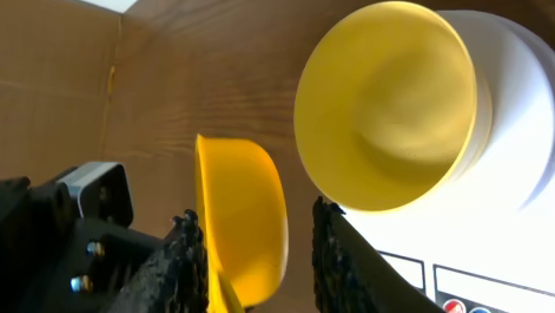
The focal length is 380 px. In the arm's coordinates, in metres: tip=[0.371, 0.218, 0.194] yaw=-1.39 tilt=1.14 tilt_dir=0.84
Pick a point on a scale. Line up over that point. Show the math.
Scale: pixel (488, 245)
Where the gripper would land: (525, 255)
Gap right in the picture ~ -0.016 m
Gap up in the picture ~ 0.005 m
Picture right, in the arm's axes = (cos(yaw), sin(yaw)) = (cos(-1.39), sin(-1.39)) = (0.180, -0.984)
Picture up, in the arm's axes = (-sin(yaw), cos(yaw)) = (0.984, 0.180)
Move = gap right * picture right + gap up * picture up = -0.016 * (0.180, -0.984) + 0.005 * (0.984, 0.180) = (0.002, 0.017) m
New position = tip + move = (0.371, 0.218) + (0.002, 0.017) = (0.373, 0.235) m
Length of the move = sqrt(0.002**2 + 0.017**2) = 0.017 m
Lined up before the move (within 0.02 m)? 0.017 < 0.02, so yes
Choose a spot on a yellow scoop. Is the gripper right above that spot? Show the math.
Yellow scoop: pixel (242, 212)
Where the gripper would land: (525, 255)
Gap right in the picture ~ -0.029 m
Gap up in the picture ~ 0.012 m
Picture right, in the arm's axes = (cos(yaw), sin(yaw)) = (cos(-1.39), sin(-1.39)) = (0.180, -0.984)
Picture up, in the arm's axes = (-sin(yaw), cos(yaw)) = (0.984, 0.180)
Move = gap right * picture right + gap up * picture up = -0.029 * (0.180, -0.984) + 0.012 * (0.984, 0.180) = (0.007, 0.031) m
New position = tip + move = (0.371, 0.218) + (0.007, 0.031) = (0.378, 0.249) m
Length of the move = sqrt(0.007**2 + 0.031**2) = 0.032 m
Lined up (within 0.02 m)? 0.032 >= 0.02, so no
